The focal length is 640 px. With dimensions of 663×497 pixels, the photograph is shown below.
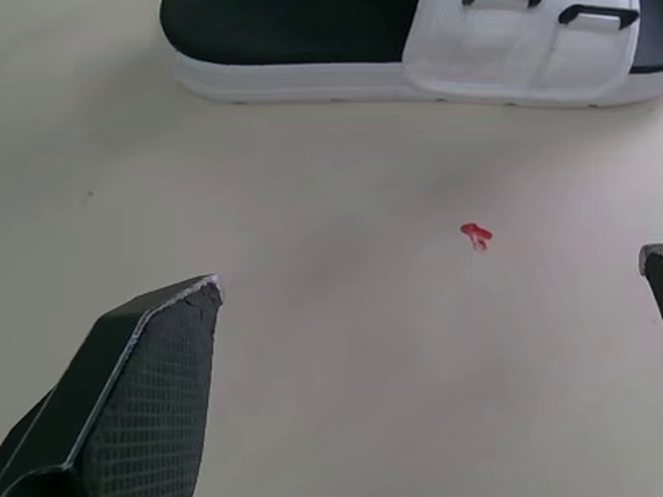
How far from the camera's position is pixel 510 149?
26.9 centimetres

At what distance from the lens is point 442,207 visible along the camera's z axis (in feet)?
0.830

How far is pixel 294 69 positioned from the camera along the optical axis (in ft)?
0.903

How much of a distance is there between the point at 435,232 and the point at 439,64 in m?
0.077

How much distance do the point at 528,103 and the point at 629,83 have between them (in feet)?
0.151

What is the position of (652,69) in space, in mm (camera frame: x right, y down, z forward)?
(144, -80, 268)

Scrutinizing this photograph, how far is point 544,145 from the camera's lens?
270 millimetres

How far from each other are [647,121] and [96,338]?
27.4 cm

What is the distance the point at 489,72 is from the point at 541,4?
35mm

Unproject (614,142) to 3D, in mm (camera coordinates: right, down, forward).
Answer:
(127, -47, 270)

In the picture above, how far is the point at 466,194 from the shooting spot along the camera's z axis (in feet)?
0.841

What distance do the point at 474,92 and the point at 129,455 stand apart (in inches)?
9.62

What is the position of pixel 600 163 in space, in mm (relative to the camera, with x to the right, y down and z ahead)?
(117, -37, 263)

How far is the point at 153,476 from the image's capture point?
0.075 m

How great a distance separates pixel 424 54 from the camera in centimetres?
26.7

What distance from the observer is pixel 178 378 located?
0.281 ft

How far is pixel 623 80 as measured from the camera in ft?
0.880
